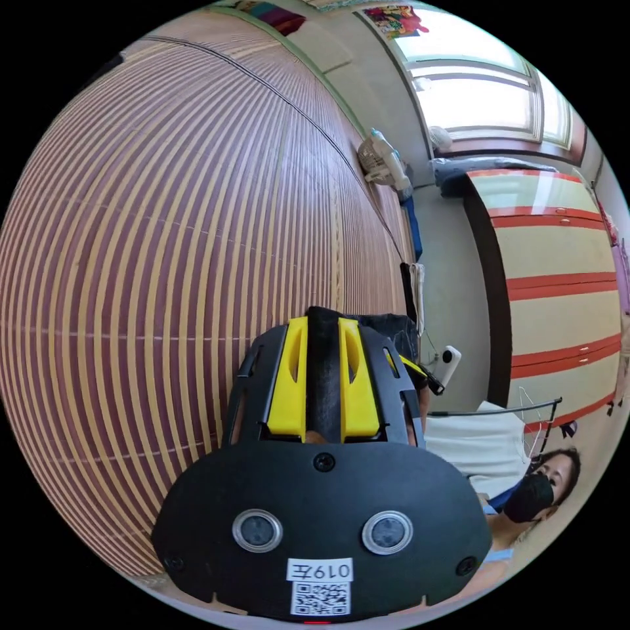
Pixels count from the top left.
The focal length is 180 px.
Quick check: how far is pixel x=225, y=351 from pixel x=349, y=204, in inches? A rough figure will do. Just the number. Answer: 21
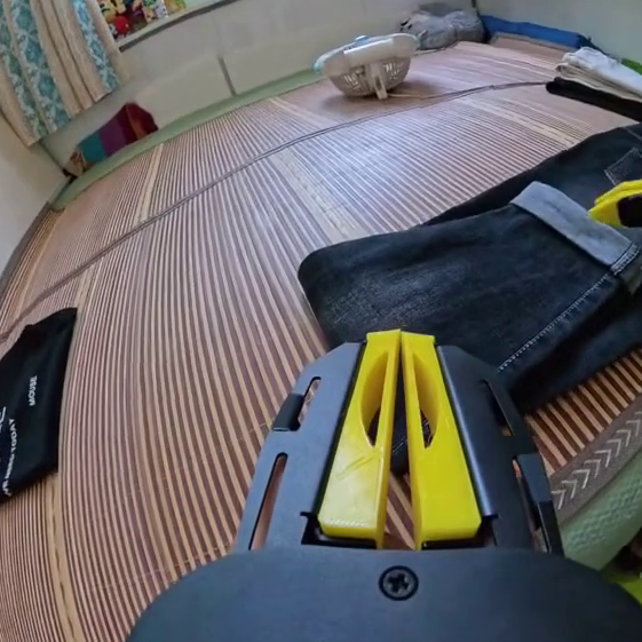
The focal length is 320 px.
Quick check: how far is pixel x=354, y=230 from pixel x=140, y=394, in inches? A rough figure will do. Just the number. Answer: 15
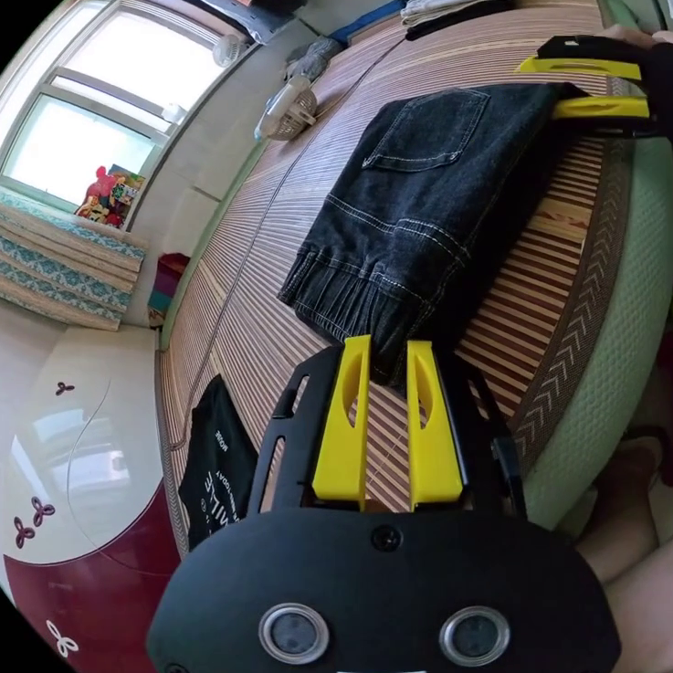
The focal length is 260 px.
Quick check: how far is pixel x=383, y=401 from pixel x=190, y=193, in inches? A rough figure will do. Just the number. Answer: 86
